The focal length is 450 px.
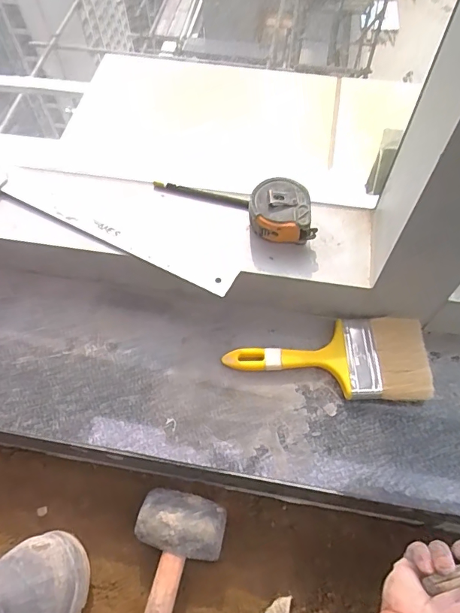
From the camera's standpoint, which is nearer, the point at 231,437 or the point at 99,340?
the point at 231,437

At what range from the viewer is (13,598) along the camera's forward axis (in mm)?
438

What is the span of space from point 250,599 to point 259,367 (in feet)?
0.853

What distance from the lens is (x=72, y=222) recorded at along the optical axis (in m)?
0.547

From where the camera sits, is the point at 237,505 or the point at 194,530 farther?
the point at 237,505

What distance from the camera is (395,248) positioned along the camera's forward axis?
1.408 ft

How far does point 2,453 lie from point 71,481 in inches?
3.93

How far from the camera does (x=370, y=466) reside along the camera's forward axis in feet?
1.562

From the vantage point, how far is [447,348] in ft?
1.779

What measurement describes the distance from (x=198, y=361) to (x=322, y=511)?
23.9 centimetres

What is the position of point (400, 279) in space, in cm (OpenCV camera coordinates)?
(18.0, -2.8, 47.0)

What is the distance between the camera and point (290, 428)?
498mm

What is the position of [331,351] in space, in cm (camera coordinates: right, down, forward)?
(11.8, 5.3, 52.1)

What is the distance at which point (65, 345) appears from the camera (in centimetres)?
54.9

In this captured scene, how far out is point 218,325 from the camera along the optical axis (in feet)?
1.812

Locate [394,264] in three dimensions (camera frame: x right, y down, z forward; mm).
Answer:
(167, -43, 451)

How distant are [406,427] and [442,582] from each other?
5.82 inches

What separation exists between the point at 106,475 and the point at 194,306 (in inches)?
9.54

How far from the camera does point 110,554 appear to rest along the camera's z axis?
1.715 ft

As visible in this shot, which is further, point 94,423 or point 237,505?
point 237,505

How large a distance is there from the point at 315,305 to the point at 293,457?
0.583ft
